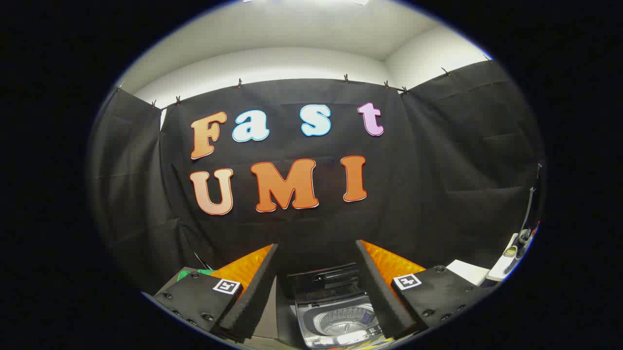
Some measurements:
Q: how far away is the point at (404, 253) from the camera in this shot
In centimetres, please. No need to be exact.
A: Roughly 104 centimetres from the viewpoint.
Q: Tell me the distance from the camera to the point at (312, 97). In centimetres, please. No need to be exact.
A: Looks like 105 centimetres.
Q: Depth-wise, the black cloth wall at (437, 169) or the point at (410, 155): which comes first?
A: The black cloth wall at (437, 169).
